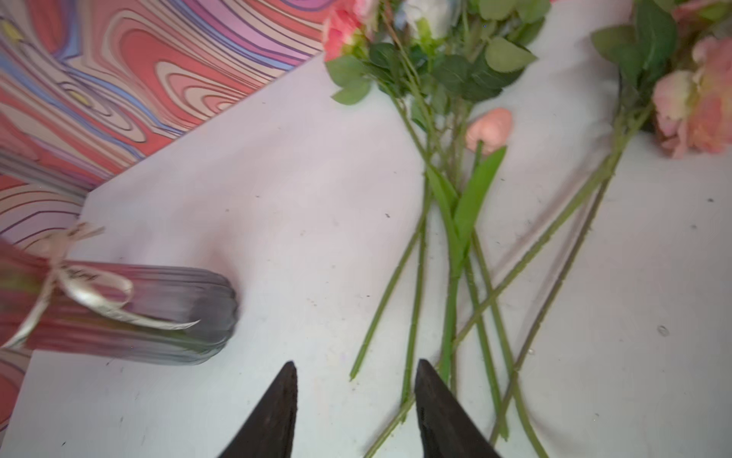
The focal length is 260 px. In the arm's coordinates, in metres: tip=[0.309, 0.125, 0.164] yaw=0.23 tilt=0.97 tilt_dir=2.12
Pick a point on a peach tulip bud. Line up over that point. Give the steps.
Peach tulip bud: pixel (492, 128)
Going straight down, the gripper lands at: (422, 363)
Offset right in the image ≈ 0.091 m
Offset up in the image ≈ 0.180 m
Image right, in the arm's axes = (cos(yaw), sin(yaw)) = (cos(0.23), sin(0.23)) = (0.974, 0.228)
Image up, in the arm's axes = (-sin(yaw), cos(yaw)) = (-0.228, 0.974)
Move = offset right · image right + offset up · image up = 0.091 · (0.974, 0.228) + 0.180 · (-0.228, 0.974) = (0.048, 0.196) m
Goal = tip + move = (0.309, 0.125) + (0.048, 0.196) = (0.357, 0.321) m
Length of the move = √(0.048² + 0.196²) = 0.202 m
Lined up to begin with (within 0.02 m)? 0.202 ≥ 0.02, so no
